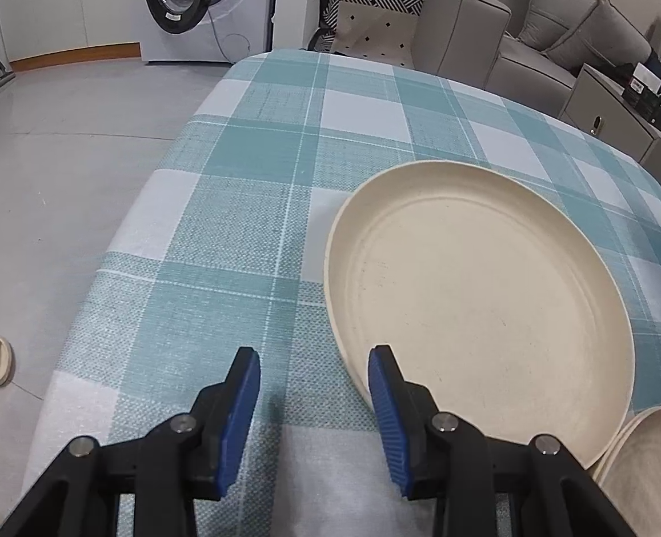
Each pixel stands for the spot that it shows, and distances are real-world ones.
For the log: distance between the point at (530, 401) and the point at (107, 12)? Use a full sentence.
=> distance from the point at (530, 401) to the point at (107, 12) is roughly 202.1 cm
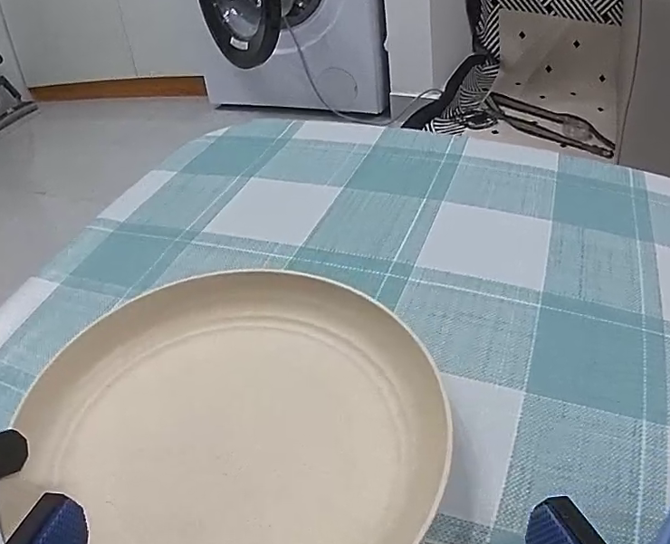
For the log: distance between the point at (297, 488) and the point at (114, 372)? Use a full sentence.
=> distance from the point at (297, 488) to the point at (114, 372) is roughly 11.6 cm
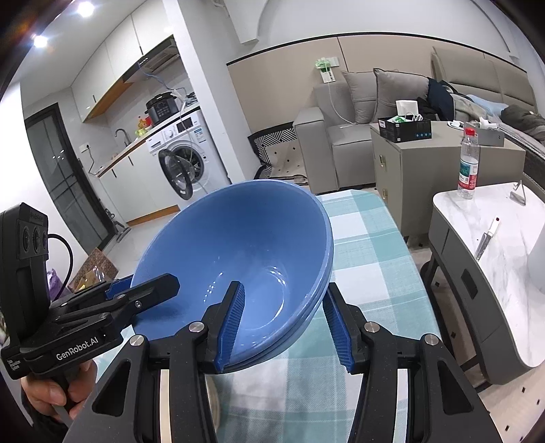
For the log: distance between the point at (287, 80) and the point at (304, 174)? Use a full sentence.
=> distance from the point at (287, 80) to the point at (304, 174) is roughly 91.4 cm
